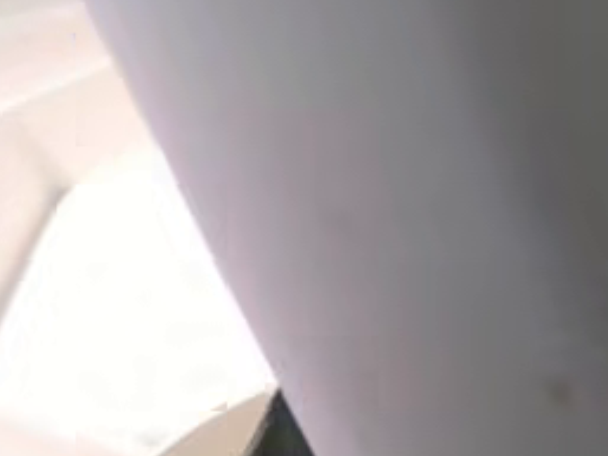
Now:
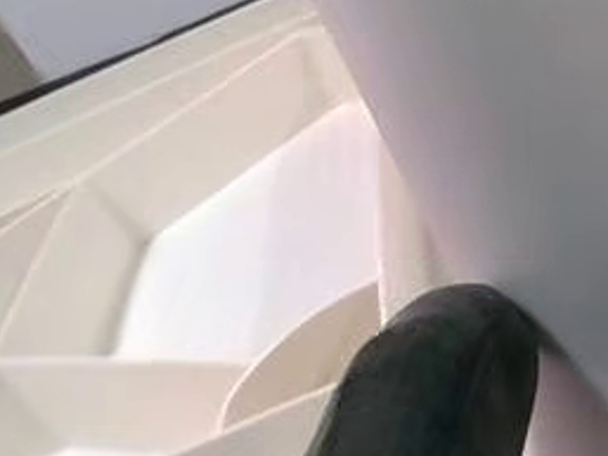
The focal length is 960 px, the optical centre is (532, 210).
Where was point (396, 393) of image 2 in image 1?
on the gripper
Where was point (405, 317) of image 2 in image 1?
on the gripper
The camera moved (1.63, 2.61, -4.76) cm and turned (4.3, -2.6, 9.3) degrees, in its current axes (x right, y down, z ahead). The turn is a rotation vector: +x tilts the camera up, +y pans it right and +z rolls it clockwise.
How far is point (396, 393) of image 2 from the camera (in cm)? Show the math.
In image 1: it moves with the camera, so can't triangulate
Depth by eye ~ 7.2 cm
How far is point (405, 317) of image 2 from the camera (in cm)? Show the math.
In image 1: it moves with the camera, so can't triangulate
Depth by eye ~ 8.6 cm
